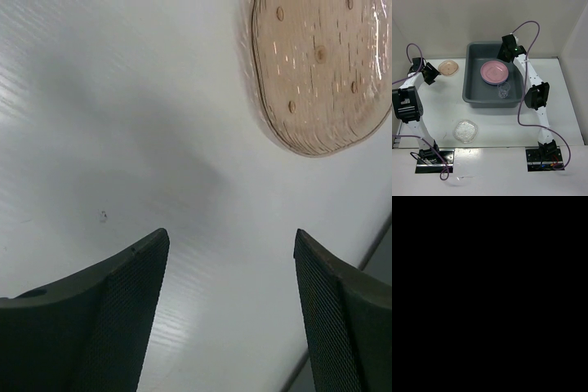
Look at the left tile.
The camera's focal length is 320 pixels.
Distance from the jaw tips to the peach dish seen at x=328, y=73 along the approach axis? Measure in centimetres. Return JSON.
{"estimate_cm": 15.2}
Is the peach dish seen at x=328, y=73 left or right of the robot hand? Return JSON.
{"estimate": "right"}
